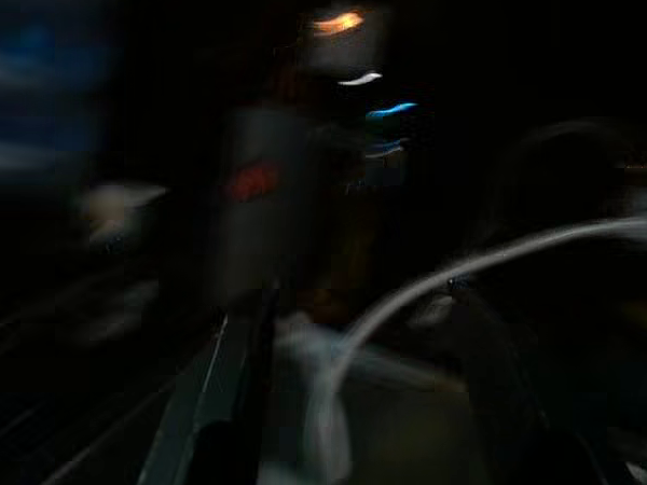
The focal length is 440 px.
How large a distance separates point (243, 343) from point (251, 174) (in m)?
0.438

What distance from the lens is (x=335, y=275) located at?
55.6cm

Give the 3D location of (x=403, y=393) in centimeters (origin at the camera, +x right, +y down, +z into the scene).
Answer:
(9.2, 17.2, 50.3)

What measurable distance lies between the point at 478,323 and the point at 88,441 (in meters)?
0.336

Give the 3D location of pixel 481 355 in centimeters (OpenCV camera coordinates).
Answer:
(3.2, 2.3, 8.8)

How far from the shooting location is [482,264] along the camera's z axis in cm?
40.2

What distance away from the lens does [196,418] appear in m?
0.064

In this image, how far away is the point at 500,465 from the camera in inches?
3.09

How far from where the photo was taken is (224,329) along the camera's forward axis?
3.33 inches

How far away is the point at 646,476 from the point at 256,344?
53.3 centimetres

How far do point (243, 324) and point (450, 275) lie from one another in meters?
0.346

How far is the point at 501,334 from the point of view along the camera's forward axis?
0.081 metres

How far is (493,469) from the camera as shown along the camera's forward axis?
0.264 ft

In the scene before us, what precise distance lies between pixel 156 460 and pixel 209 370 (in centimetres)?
1.6

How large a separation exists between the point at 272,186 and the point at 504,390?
43.4 centimetres

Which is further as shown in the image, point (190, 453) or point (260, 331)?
point (260, 331)

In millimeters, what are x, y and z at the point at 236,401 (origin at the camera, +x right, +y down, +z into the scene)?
(-13, 24, 66)

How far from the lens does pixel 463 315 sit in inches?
3.70

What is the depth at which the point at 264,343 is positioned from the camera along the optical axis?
0.268ft
